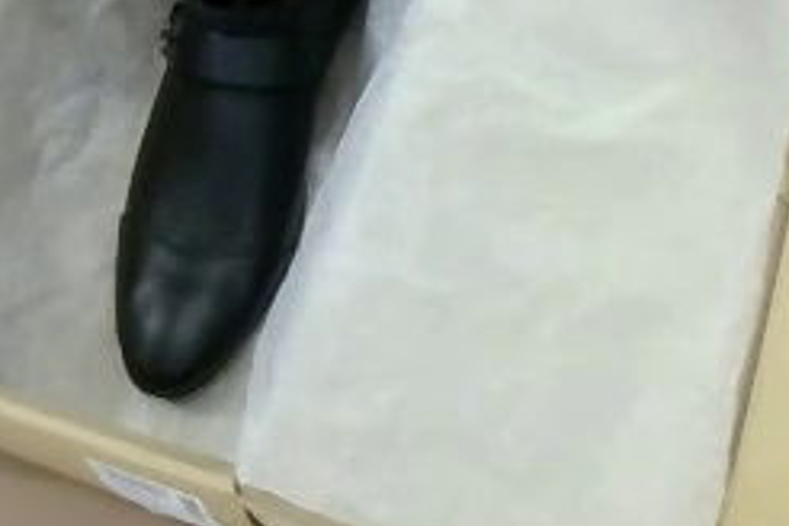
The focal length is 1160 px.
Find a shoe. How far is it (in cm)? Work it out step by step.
Position in the image: (216, 190)
Edge pixels: (155, 105), (308, 144)
Apparent size = sqrt((308 - 155)^2 + (144 - 105)^2) = 158 px
Real size: about 7.0 cm
Depth = focal length * real size / apparent size = 1160 * 7.0 / 158 = 51.4 cm
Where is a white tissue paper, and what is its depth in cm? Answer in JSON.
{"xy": [495, 386], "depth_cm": 41.8}
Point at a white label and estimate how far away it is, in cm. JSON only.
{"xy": [110, 473], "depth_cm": 43.8}
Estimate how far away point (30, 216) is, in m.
0.561
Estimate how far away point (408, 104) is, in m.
0.427
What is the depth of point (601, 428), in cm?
43.5
